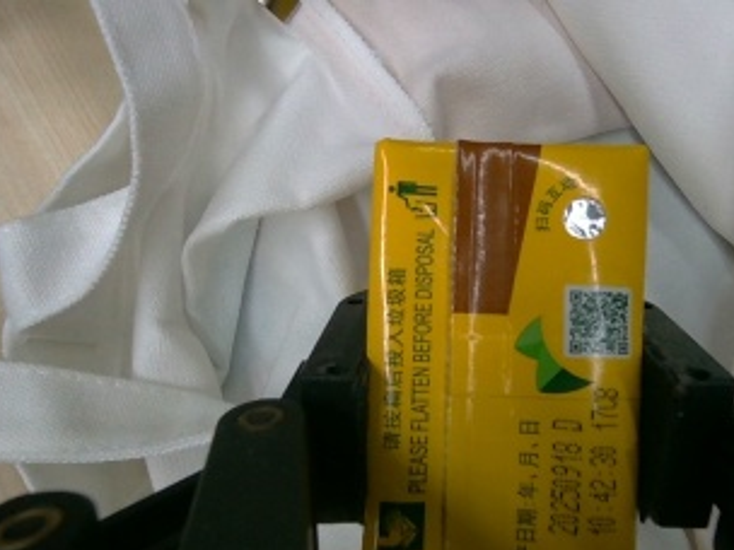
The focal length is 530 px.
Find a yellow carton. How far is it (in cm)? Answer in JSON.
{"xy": [508, 293], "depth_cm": 7.3}
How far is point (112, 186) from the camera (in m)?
0.134
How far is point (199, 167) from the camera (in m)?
0.148
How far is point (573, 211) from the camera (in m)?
0.073
